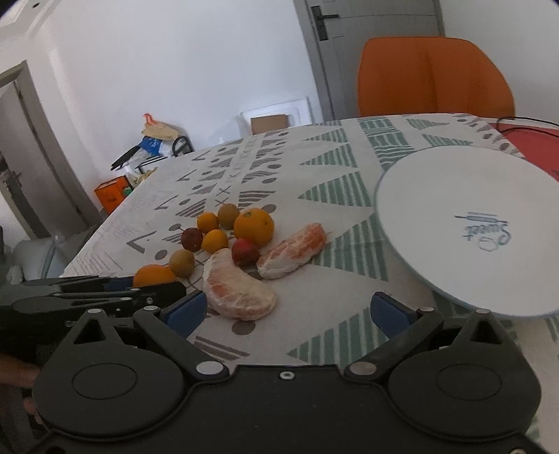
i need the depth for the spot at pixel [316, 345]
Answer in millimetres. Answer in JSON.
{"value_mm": 157}
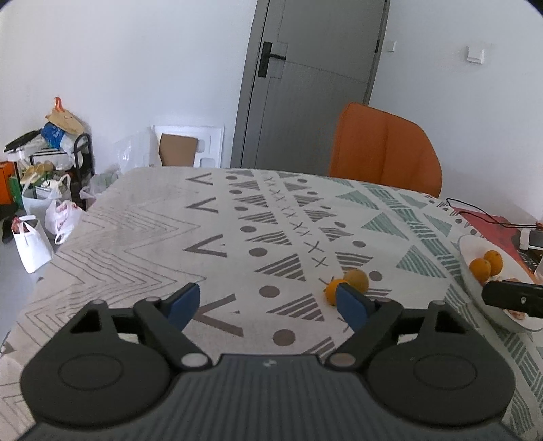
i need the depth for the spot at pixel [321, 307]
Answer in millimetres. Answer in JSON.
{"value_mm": 215}
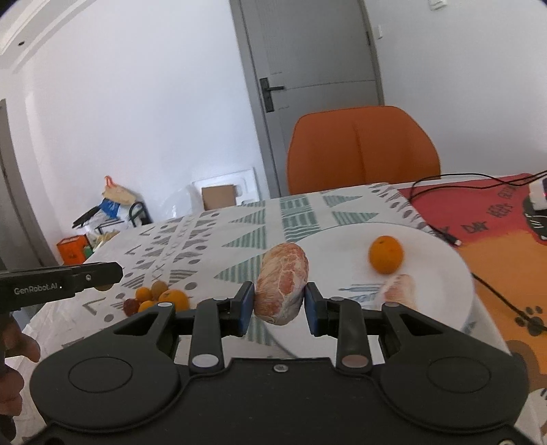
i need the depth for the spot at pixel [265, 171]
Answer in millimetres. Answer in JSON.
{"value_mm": 1726}
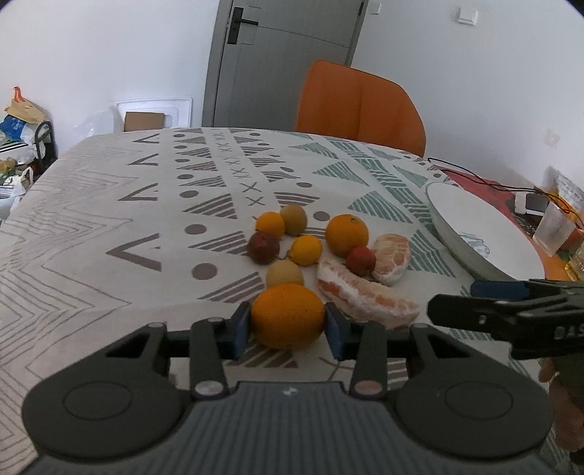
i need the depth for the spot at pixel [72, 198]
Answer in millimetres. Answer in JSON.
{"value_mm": 215}
